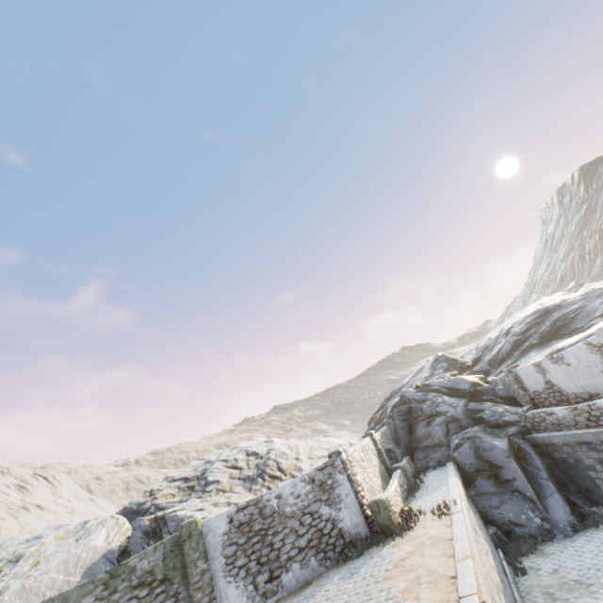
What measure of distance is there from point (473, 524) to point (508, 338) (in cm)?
1980

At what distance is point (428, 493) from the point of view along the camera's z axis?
44.7 ft

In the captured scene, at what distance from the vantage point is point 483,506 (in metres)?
14.4

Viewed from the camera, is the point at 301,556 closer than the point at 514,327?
Yes

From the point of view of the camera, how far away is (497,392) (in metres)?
18.7

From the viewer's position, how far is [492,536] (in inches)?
522

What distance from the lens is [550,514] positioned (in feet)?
42.5

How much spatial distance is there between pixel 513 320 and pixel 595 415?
64.4 ft

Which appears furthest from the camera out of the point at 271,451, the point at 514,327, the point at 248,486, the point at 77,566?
the point at 514,327

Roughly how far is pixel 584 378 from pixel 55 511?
197 ft

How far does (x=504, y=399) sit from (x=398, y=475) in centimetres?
846

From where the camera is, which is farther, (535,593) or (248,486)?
(248,486)

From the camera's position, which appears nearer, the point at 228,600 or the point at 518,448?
the point at 228,600

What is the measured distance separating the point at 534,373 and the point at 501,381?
3.91m

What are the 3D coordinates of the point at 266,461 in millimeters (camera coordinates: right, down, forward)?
(-2258, 10205, 19266)

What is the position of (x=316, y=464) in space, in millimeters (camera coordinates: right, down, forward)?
(946, 10590, 19531)

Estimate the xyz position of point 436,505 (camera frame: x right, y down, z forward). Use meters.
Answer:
(4.90, 7.39, 10.93)

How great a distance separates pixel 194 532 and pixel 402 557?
677 centimetres

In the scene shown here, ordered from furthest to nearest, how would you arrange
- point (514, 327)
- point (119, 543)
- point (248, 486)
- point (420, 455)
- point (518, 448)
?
point (514, 327) → point (420, 455) → point (248, 486) → point (518, 448) → point (119, 543)

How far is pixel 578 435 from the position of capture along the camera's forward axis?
12500 mm

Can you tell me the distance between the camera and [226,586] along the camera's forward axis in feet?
32.2

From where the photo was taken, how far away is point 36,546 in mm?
12789

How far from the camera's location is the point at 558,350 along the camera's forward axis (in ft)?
63.1
